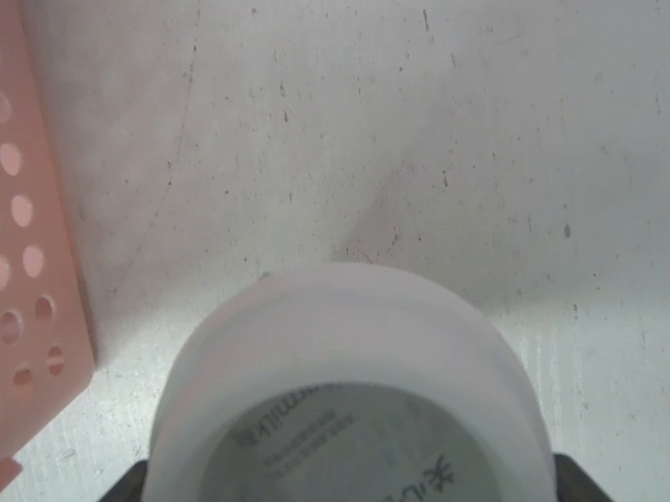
How far back from the lens is the spot at (626, 338) (inches)? Write numbers in words.
Answer:
Seven inches
How far back from the lens is the spot at (238, 280) (inches)? Write numbers in words.
Answer:
Six inches
How far back from the lens is the spot at (161, 266) (inches)? Write numbers in words.
Answer:
Six inches
How far back from the lens is the spot at (644, 341) (inches)? Write numbers in words.
Answer:
Seven inches
How far back from the lens is the spot at (545, 332) (inches)? Write numbers in words.
Answer:
Seven inches
How far back from the lens is the spot at (572, 333) (inches)? Write numbers in words.
Answer:
Seven inches
Is it more than 4 inches from the camera to the spot at (98, 294)?
Answer:
Yes
